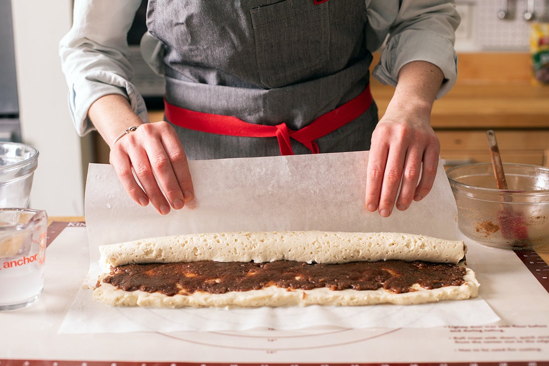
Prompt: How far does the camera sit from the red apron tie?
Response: 38.2 in

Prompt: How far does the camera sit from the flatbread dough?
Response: 32.9 in

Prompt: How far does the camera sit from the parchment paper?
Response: 34.1 in

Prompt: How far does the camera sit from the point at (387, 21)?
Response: 39.6 in

